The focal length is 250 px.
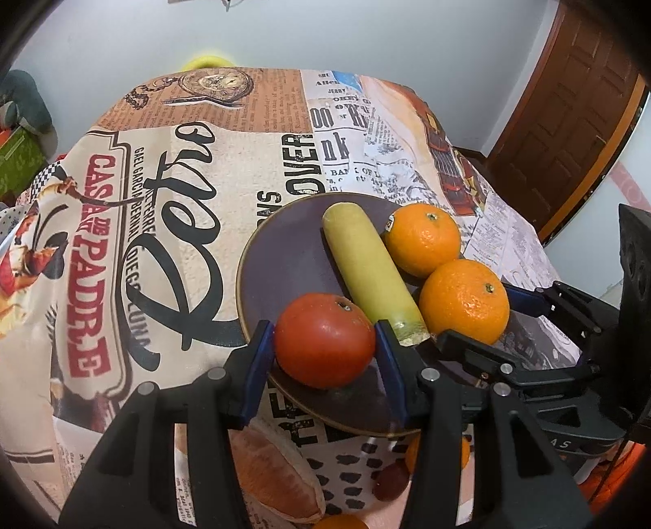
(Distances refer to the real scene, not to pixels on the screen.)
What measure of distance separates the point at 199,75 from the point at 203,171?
25.8cm

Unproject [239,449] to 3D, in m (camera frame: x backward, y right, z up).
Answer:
(-0.093, -0.044, -0.093)

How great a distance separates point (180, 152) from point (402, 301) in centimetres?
26.5

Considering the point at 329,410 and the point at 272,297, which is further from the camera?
the point at 272,297

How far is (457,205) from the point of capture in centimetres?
27.7

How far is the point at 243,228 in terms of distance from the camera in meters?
0.20

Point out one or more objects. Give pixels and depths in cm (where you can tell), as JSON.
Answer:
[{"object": "big orange", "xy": [464, 300], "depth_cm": 13.2}, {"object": "dark purple plate", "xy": [285, 252], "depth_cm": 17.5}, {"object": "red tomato", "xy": [324, 339], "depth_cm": 9.9}, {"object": "wooden door", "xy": [569, 122]}, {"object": "patterned cushion", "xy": [276, 472], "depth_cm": 9.1}]

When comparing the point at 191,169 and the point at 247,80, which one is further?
the point at 247,80

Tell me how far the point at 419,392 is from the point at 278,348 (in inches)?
2.54

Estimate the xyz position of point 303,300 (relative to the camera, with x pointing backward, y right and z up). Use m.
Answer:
(-0.113, -0.010, -0.018)

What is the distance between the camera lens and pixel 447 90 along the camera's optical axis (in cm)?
119.0

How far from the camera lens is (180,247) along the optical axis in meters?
0.17

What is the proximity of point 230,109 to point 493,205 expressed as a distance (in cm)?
40.5

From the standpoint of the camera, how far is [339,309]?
10.8 centimetres

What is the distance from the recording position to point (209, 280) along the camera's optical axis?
0.528ft

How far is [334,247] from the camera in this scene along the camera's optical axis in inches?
7.00

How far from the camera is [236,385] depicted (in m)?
0.07

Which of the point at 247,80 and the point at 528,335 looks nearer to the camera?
the point at 528,335
